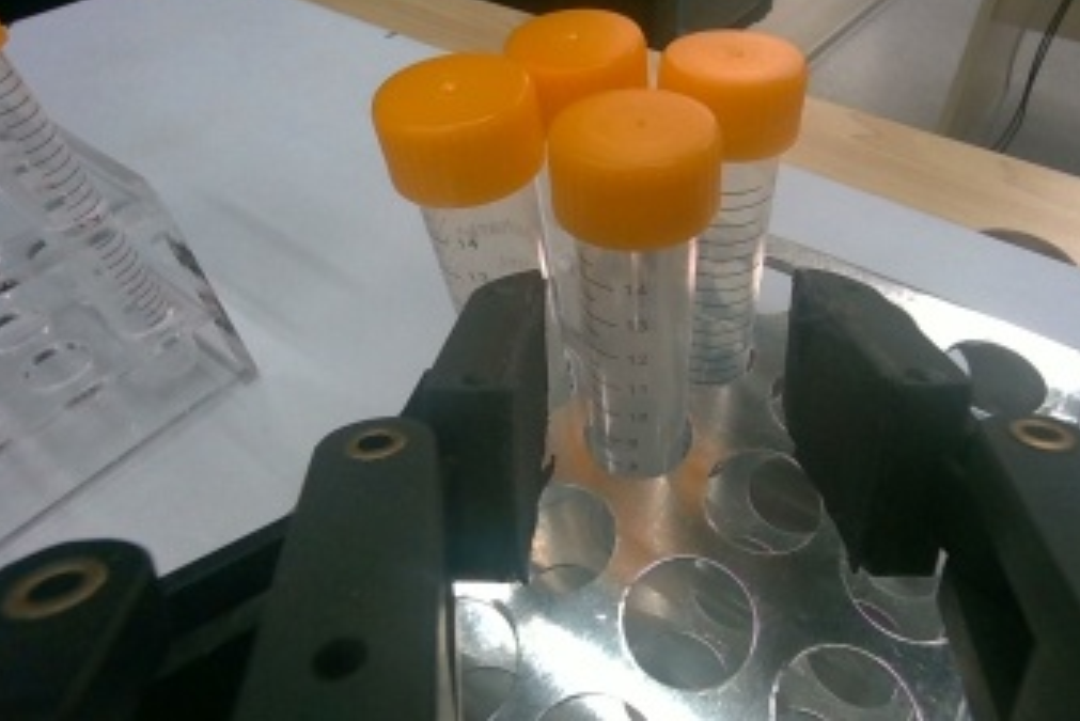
The breadth of the orange cap located at x=456, y=104 is about 19 millimetres.
